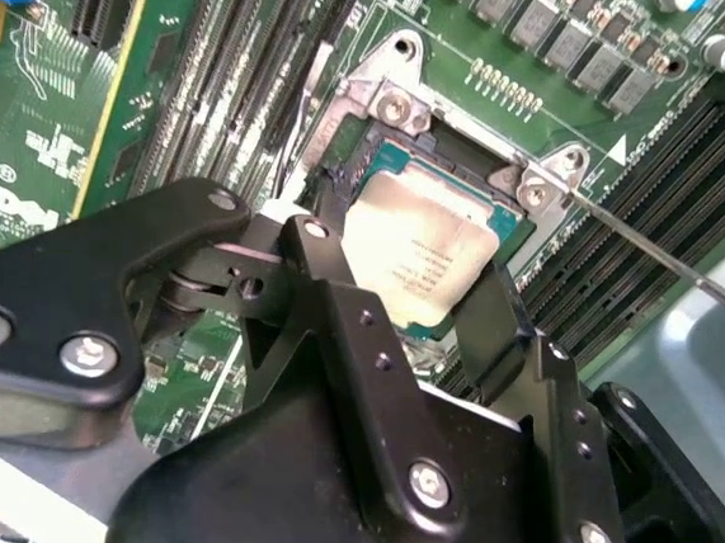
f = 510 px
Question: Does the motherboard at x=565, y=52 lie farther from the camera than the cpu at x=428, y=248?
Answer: No

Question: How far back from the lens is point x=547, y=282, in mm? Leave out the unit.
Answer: 161

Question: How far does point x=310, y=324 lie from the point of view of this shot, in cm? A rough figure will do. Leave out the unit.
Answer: 9

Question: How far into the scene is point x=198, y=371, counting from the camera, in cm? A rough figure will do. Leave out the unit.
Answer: 19

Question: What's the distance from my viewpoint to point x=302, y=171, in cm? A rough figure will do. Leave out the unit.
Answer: 15

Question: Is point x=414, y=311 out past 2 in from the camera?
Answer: Yes

